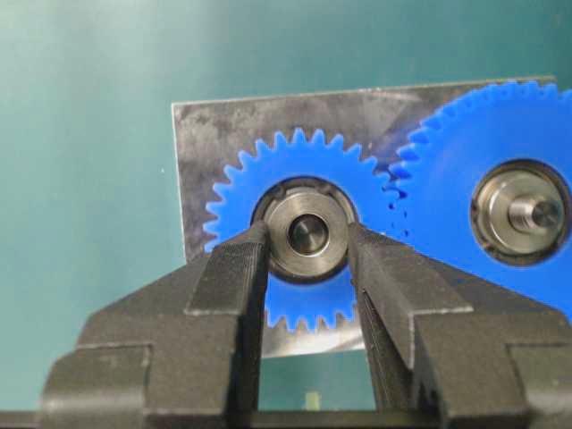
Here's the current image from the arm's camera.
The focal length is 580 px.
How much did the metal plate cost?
The photo can't tell me what the plate cost.
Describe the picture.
Dark gripper fingers reach over two meshing blue gears with metal centres, mounted on a grey metal plate above a green surface.
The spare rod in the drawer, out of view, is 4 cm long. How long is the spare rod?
The spare rod is 4 cm long.
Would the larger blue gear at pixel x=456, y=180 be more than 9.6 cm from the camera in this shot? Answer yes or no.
yes
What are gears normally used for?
Transmitting rotation between shafts
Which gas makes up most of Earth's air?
Nitrogen
